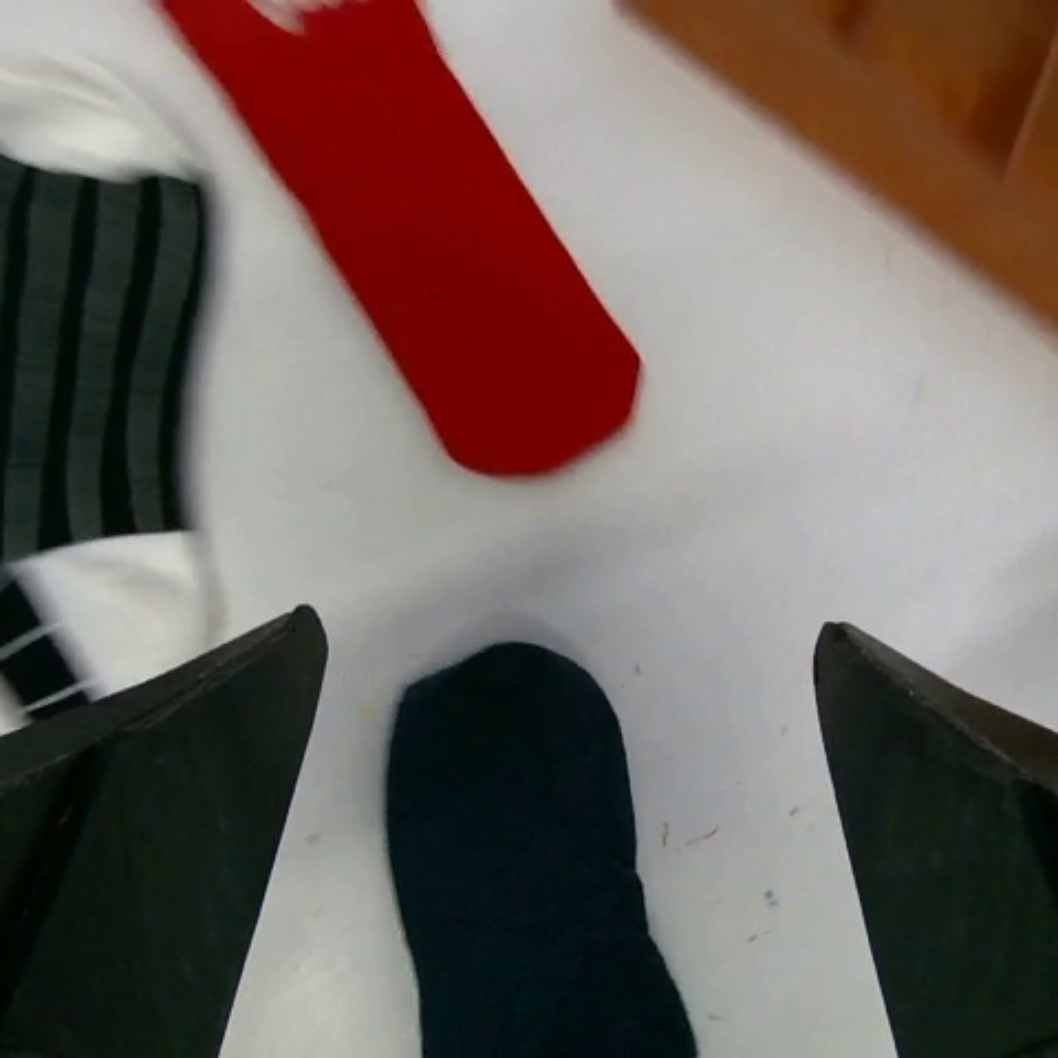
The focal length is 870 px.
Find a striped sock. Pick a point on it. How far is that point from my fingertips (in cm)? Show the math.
Where the fingertips would meet: at (566, 637), depth ≈ 14.9 cm
Striped sock: at (58, 296), depth ≈ 25.1 cm
Ahead = object depth - fingertip depth = 25.1 - 14.9 = 10.2 cm
Right of the fingertips ≈ -15.4 cm
Down from the fingertips ≈ -8.8 cm
Distance = sqrt(ahead^2 + right^2 + down^2) = sqrt(10.2^2 + (-15.4)^2 + (-8.8)^2) = 20.5 cm
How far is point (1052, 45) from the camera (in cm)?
37.5
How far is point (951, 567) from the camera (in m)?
0.374
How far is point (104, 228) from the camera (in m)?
0.256
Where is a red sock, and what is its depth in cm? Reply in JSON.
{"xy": [519, 364], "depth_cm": 30.4}
